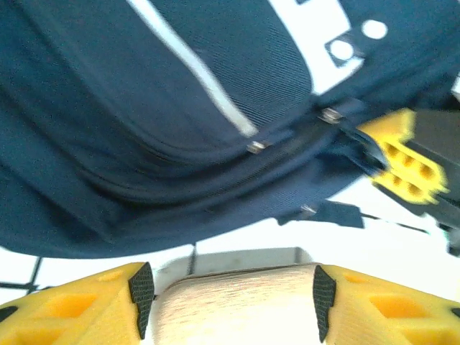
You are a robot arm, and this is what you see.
<question>hand right of the bag at column 179, row 108?</question>
<answer>Yes.</answer>
<question>Vertically in the image, from the tan case at column 230, row 310 to the bag at column 179, row 108: up or down?</question>
<answer>up</answer>
